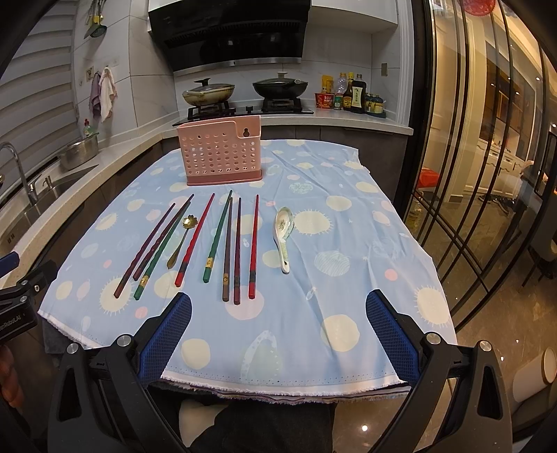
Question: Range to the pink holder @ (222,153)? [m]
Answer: Maybe 0.435 m.

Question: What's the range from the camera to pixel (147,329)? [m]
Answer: It's 0.073 m away.

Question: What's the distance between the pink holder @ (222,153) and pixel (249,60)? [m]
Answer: Roughly 1.161 m in a straight line.

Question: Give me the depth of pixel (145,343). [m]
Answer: That's 0.065 m.

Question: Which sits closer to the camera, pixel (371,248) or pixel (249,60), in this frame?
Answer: That's pixel (371,248).

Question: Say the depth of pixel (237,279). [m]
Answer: Estimated at 0.261 m.

